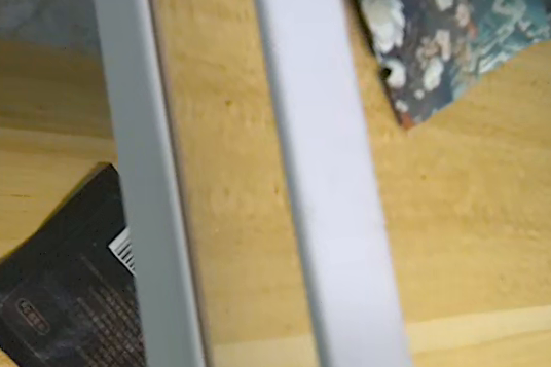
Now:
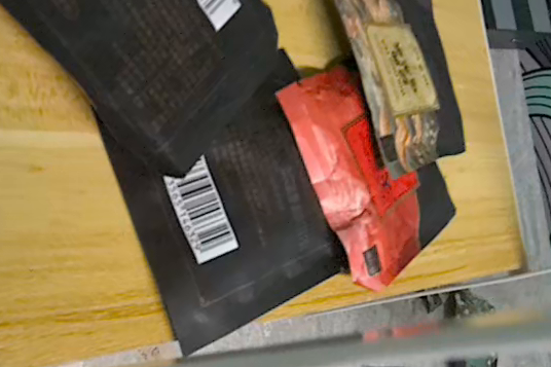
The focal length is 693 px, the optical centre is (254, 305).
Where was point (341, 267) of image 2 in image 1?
out of view
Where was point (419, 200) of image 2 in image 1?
out of view
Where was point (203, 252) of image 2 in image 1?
out of view
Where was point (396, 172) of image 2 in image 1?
out of view
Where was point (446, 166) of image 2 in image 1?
out of view
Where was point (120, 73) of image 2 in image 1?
out of view
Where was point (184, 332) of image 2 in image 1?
out of view
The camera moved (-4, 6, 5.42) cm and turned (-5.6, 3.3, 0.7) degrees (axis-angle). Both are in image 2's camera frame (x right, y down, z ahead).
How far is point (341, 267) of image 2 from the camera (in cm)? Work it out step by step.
In image 1: out of view, so can't triangulate
Depth by eye ≈ 25.8 cm
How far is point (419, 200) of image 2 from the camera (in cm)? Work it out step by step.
In image 1: out of view, so can't triangulate
Depth by eye ≈ 29.3 cm
